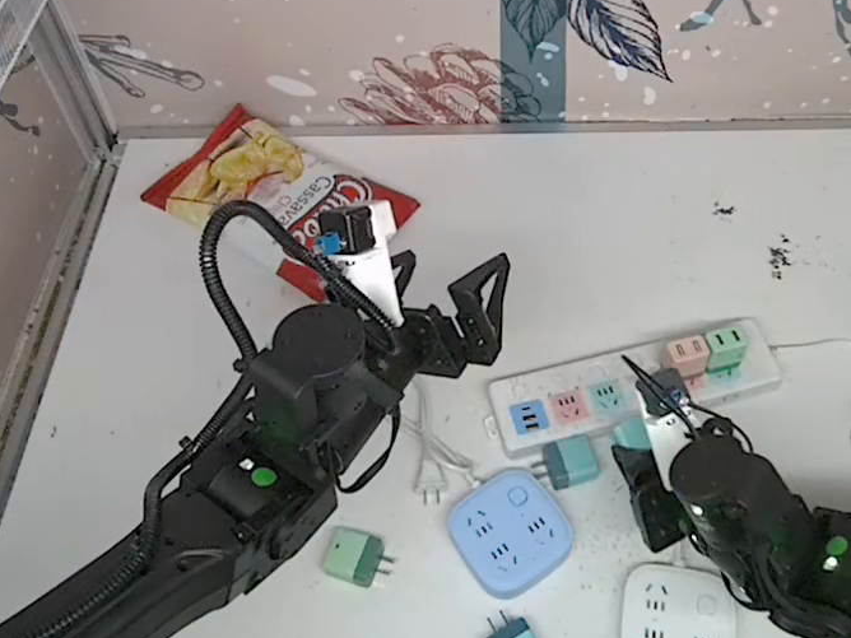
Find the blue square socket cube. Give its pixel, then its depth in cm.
(512, 532), 86.3 cm
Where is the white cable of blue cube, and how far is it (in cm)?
(423, 437), 94.8 cm
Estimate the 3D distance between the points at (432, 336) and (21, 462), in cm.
54.6
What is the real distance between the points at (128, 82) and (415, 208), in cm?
42.7
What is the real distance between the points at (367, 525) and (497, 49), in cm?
60.6
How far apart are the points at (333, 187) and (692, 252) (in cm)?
44.3
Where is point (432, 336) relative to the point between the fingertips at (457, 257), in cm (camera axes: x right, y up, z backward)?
-1.5, -5.2, 9.4
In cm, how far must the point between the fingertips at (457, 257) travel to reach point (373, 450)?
17.7
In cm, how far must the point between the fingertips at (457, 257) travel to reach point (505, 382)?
24.9
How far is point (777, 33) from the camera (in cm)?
117.8
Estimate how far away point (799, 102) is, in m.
1.26
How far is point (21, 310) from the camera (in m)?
1.12
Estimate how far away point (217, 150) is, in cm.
116.0
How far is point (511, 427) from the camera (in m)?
0.93
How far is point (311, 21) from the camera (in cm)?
114.8
